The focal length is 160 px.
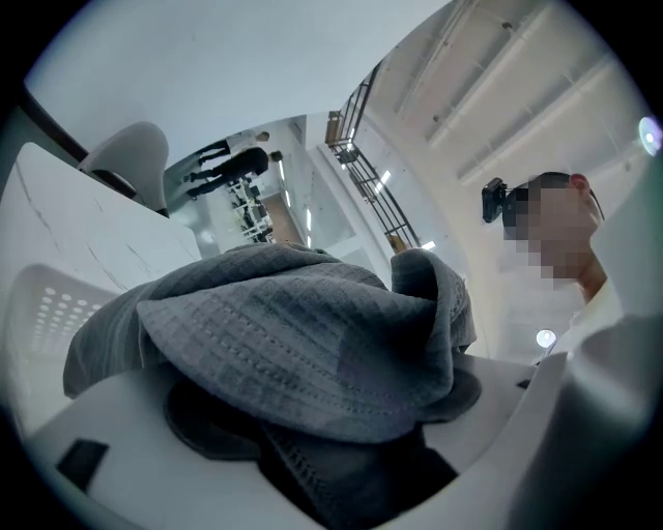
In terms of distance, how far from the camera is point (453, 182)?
371.9 cm

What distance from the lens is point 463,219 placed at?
373.9 cm

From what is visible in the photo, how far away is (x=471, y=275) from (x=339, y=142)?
5.346 meters

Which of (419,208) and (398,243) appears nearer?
(398,243)

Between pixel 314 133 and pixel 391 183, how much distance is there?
4344mm

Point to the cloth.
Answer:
(310,341)

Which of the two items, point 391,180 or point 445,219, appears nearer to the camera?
point 445,219

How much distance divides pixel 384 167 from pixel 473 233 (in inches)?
169.67

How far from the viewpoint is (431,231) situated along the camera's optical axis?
201.47 inches

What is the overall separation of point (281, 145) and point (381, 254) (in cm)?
441.0

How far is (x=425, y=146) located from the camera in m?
3.812

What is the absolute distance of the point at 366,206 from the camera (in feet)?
9.423

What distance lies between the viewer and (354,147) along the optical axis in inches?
141.41

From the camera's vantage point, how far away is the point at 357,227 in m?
2.852

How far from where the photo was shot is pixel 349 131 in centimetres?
325.8

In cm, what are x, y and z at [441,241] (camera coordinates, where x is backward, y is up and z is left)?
(-481.9, 86.0, -389.1)

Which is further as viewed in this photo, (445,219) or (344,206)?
(445,219)

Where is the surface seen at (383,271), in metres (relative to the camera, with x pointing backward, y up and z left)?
(-2.753, -0.103, -0.953)
